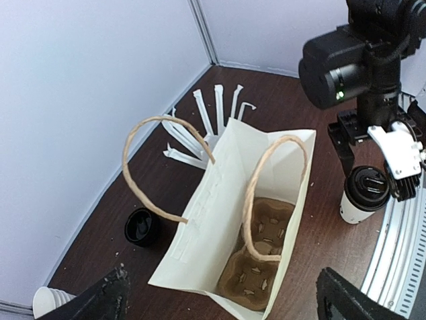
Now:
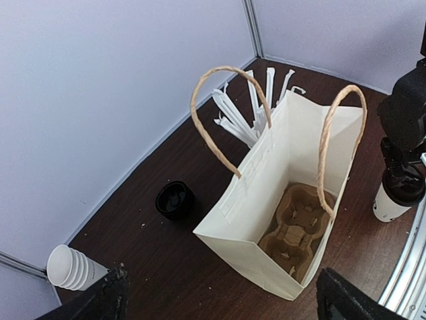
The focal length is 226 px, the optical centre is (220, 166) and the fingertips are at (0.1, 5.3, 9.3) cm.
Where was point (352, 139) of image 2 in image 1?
[299, 163]
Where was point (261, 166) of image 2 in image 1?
[211, 201]
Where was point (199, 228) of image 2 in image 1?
[154, 280]
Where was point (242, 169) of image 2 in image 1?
[188, 214]
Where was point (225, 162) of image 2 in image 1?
[166, 216]
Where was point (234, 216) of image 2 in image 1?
[190, 255]
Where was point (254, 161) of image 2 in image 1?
[201, 201]
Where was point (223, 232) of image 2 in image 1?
[179, 276]
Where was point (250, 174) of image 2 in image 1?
[199, 214]
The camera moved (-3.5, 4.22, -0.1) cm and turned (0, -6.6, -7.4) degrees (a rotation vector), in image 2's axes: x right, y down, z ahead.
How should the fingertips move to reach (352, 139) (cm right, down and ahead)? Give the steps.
In image 1: (299, 163)
Lens distortion: too large to triangulate
Depth ≈ 26.8 cm
Right of the camera ≈ 17.7 cm
Down from the camera ≈ -3.6 cm
From the fingertips = (right, down, depth) − fingertips = (17.7, -3.6, 26.8) − (0.1, 5.3, 9.3) = (17.6, -8.9, 17.5) cm
Would closing now pinch that exact spot? no
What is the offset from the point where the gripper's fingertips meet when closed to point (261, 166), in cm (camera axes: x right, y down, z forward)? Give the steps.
In image 1: (211, 201)
Lens distortion: small
Corrected for the turn = (211, 201) rotated by (0, 6.6, 7.4) degrees = (233, 201)
Shift in y = 201 − 166 = 35 px
Pixels from centre = 201 − 166 = 35 px
Depth = (focal length × move down − pixels from centre × move ahead) / shift = (226 × 4.22 − 35 × (-0.1)) / 35 = (953.72 − (-3.5)) / 35 = 957.22 / 35 = 27.3 cm
Right of the camera = (x − centre x) × depth / focal length = (261 − 220) × 27.3 / 226 = 5.0 cm
Down from the camera = (y − centre y) × depth / focal length = (166 − 166) × 27.3 / 226 = 0.0 cm
From the fingertips = (right, down, depth) − fingertips = (5.0, 0.0, 27.3) − (0.1, 5.3, 9.3) = (4.9, -5.3, 18.0) cm
Would closing now pinch that exact spot? no
